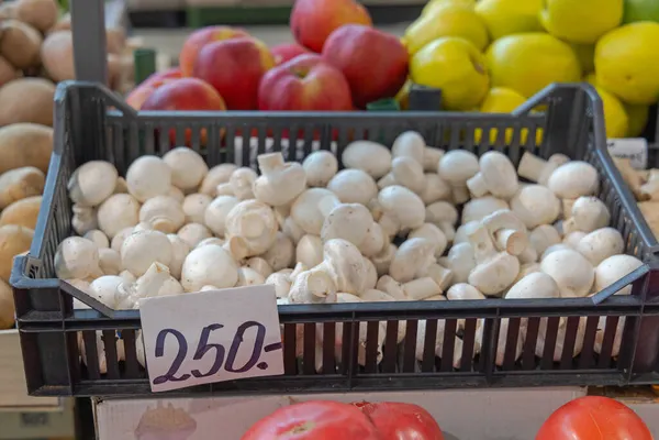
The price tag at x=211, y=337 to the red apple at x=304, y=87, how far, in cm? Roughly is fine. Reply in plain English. About 46 cm apart.
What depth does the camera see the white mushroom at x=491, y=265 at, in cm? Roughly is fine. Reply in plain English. Roughly 100 cm.
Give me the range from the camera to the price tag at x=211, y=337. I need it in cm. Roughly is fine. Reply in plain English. That's 87 cm.
